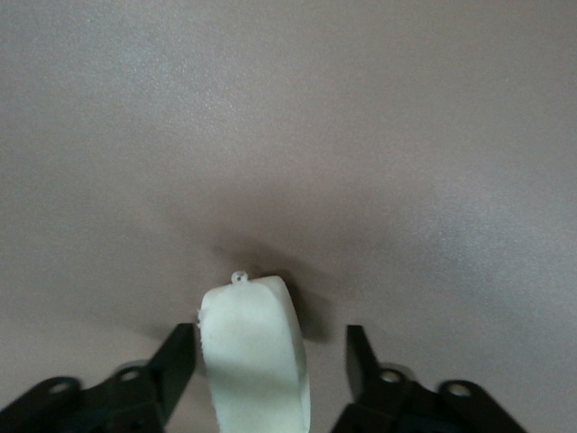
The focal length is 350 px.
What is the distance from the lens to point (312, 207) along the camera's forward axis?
15.2 centimetres

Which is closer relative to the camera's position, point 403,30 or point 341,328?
point 403,30

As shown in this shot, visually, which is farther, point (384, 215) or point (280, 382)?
point (384, 215)

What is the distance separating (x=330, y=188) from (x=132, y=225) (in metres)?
0.09

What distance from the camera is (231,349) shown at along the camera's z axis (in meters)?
0.13

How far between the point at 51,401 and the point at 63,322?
7.0cm

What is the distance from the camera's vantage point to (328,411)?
0.17m

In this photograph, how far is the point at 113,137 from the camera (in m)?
0.14

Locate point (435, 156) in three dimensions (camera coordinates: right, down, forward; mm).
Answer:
(62, -27, 149)

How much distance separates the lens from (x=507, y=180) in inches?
6.00

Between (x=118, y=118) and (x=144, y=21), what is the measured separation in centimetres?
3.9

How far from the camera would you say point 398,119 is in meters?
0.15

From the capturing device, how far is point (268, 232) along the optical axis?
0.15m

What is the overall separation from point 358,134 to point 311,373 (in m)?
0.11

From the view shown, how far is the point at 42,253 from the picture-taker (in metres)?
0.15

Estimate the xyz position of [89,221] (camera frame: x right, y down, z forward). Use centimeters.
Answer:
(-8.7, 0.0, 15.0)

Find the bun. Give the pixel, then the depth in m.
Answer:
(254, 362), 0.130 m

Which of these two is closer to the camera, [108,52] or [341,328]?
[108,52]
